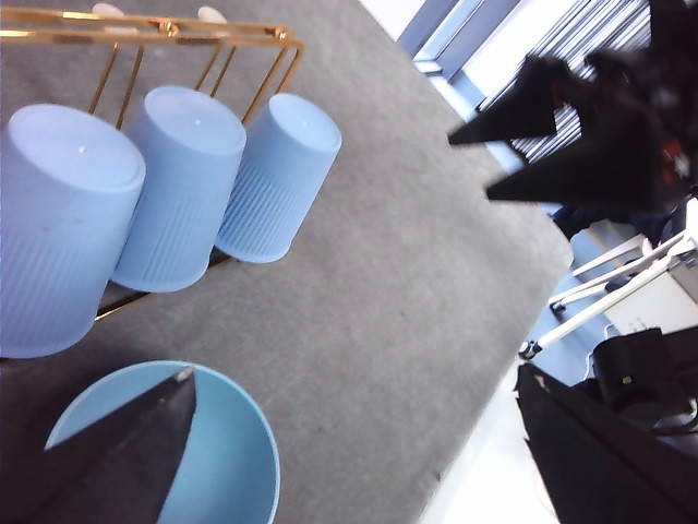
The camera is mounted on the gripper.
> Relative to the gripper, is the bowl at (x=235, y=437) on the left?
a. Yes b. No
a. Yes
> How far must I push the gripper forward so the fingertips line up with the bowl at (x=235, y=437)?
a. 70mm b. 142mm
b. 142mm
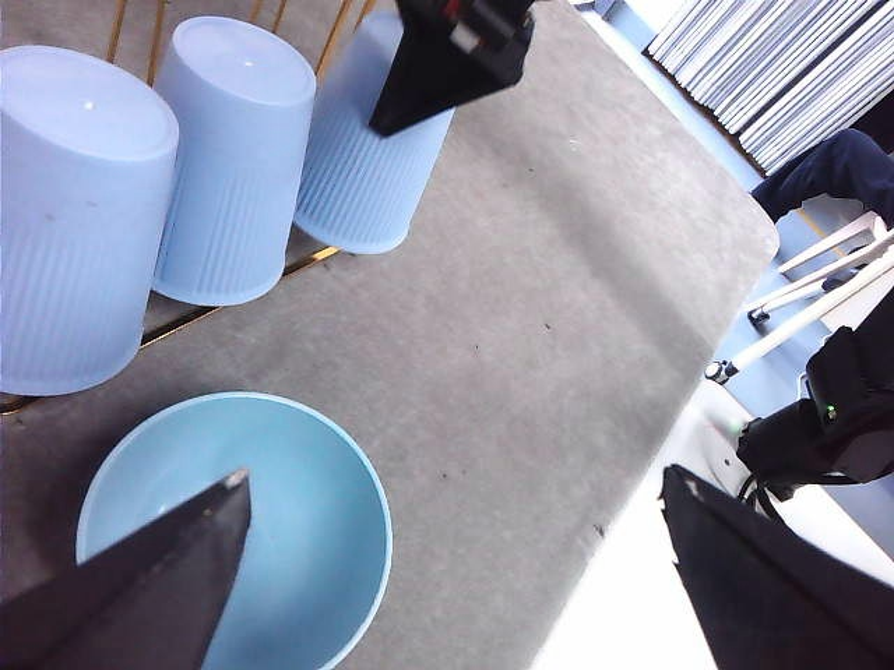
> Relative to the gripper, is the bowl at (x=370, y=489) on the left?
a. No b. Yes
b. Yes
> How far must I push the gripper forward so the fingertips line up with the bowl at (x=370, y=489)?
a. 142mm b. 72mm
a. 142mm
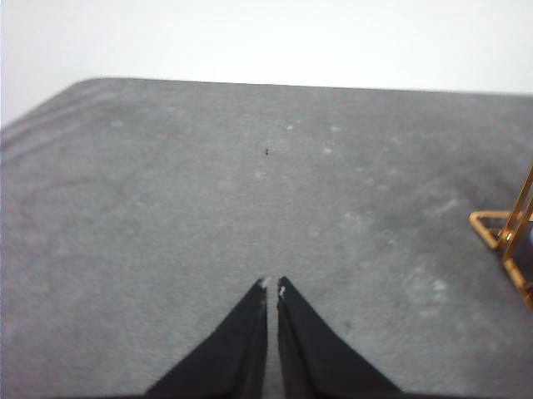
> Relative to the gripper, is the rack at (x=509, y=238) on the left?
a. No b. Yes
a. No
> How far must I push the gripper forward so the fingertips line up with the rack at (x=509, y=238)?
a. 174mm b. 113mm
a. 174mm
